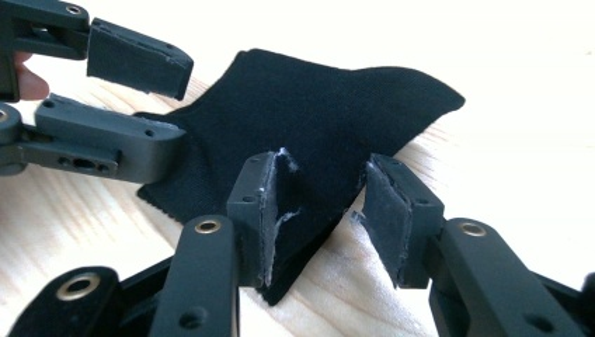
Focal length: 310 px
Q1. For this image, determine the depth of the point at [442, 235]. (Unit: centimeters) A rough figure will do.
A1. Around 7 cm.

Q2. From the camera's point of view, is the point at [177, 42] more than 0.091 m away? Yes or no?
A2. yes

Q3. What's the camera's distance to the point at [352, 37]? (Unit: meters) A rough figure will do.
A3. The camera is 0.19 m from the point at [352, 37].

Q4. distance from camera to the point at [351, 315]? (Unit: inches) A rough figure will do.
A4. 4 in or so.

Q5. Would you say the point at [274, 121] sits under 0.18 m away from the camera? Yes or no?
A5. yes

